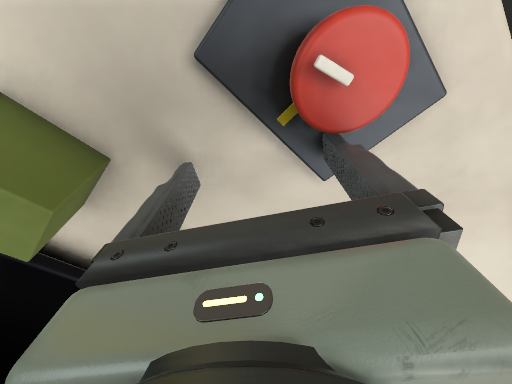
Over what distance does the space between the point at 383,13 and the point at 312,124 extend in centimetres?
5.9

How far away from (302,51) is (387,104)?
0.060m

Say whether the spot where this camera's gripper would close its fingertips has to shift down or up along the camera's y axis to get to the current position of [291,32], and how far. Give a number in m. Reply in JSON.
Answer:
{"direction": "up", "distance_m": 0.073}

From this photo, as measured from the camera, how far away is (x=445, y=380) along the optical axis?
0.121 ft

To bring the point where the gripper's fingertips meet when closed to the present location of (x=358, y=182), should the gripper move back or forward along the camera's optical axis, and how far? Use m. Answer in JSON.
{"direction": "back", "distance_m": 0.072}

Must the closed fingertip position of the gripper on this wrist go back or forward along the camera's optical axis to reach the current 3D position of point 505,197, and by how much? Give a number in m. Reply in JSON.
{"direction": "forward", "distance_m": 0.046}

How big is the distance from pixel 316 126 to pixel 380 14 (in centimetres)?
5.8

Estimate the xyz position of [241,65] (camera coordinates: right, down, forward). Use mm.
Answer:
(-10, -86, 145)

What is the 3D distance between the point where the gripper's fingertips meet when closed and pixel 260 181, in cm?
3.9

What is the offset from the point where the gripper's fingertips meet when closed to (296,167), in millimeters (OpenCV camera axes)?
(38, 3, 24)

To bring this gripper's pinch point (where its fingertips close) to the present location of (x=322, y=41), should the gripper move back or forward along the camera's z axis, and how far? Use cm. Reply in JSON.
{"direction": "back", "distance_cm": 7.6}

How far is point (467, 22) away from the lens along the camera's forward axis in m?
0.140

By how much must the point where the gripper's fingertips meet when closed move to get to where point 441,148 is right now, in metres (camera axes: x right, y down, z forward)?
(0.168, -0.013, 0.011)

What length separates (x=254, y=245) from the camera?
6.6cm

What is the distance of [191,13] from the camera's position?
0.138 m

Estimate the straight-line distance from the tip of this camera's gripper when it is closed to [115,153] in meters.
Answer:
0.134

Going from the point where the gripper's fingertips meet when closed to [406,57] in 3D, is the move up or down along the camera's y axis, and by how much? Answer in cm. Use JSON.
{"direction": "up", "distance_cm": 4.4}

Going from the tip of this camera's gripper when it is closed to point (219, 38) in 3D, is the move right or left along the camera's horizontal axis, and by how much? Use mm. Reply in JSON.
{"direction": "left", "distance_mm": 25}

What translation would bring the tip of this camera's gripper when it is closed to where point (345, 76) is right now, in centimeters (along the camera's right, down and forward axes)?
(4.4, -3.2, -7.5)

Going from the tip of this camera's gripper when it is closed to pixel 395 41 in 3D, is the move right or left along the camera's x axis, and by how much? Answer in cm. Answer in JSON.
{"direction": "right", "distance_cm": 6.9}
